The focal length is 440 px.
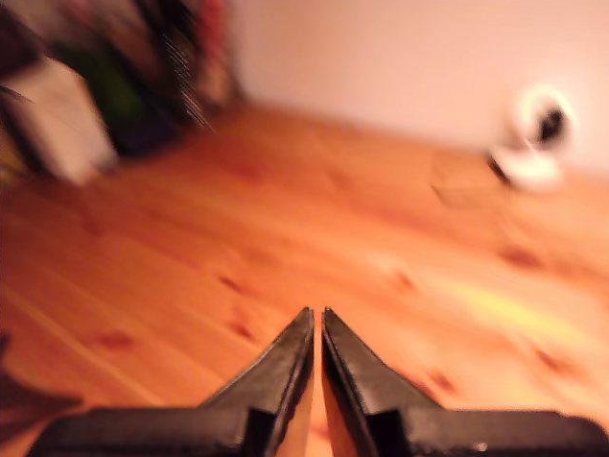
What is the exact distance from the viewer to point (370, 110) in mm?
792

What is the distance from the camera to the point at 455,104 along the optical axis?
0.699m

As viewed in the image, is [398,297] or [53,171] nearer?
[398,297]

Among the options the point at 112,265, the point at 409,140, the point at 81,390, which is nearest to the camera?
the point at 81,390

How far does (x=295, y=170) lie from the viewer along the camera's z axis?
2.396ft

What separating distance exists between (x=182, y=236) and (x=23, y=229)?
255mm

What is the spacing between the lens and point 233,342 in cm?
47.0

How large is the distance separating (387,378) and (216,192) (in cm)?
64.7

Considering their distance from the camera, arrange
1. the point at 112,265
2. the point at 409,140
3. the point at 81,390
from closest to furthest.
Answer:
the point at 81,390 < the point at 112,265 < the point at 409,140

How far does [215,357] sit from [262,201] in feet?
0.913

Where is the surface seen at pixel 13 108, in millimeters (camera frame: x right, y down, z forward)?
(-450, -185, 683)

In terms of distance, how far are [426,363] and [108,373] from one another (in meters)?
0.323

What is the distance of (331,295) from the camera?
511 mm

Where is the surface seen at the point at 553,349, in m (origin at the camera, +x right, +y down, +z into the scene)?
(0.248, 0.121, 0.435)

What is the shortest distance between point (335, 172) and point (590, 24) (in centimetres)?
38.9

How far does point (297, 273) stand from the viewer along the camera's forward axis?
0.544 m

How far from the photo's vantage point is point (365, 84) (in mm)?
763

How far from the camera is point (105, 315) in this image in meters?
0.519

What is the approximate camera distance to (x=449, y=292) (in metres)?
0.501

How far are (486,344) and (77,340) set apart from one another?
0.442m

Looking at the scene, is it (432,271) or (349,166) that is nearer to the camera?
(432,271)

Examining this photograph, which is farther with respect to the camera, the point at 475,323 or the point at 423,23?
the point at 423,23

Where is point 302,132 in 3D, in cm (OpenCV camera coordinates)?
(-0.4, -18.5, 83.2)
